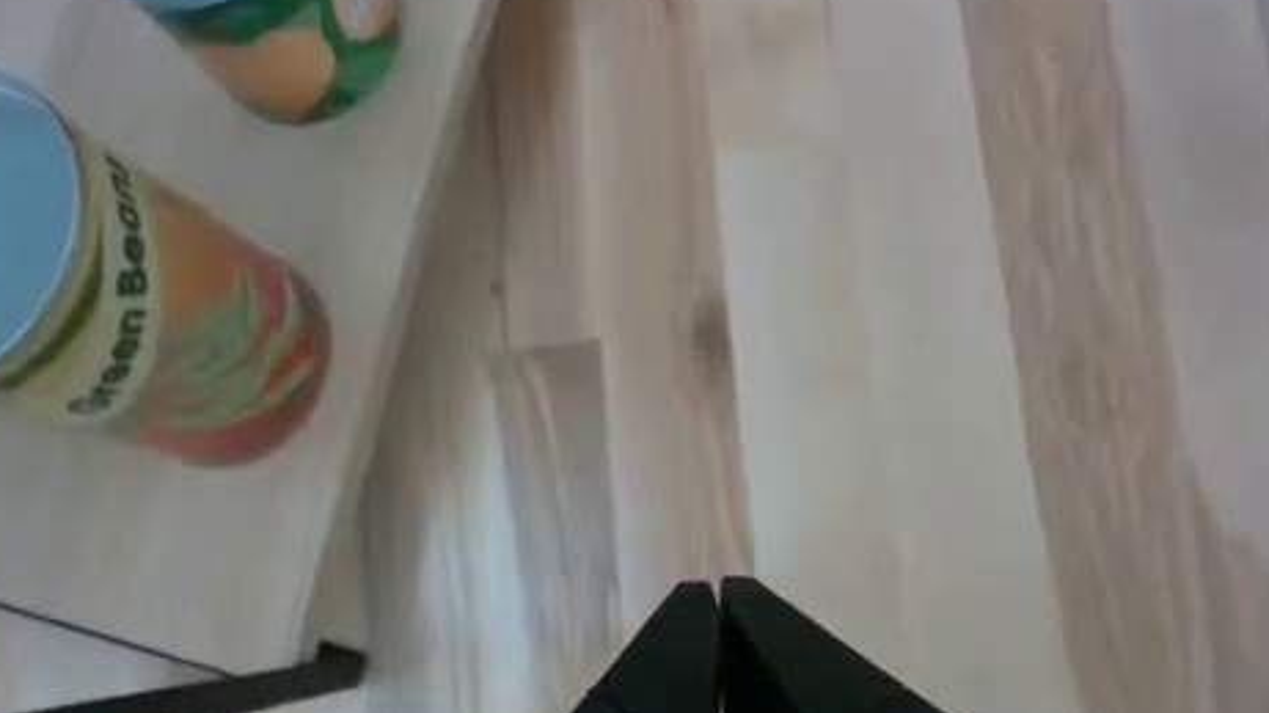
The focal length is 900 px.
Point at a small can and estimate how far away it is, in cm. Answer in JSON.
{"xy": [6, 276], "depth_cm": 16.9}
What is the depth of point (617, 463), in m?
0.29
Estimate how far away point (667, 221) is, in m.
0.30
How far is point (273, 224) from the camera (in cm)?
27.0
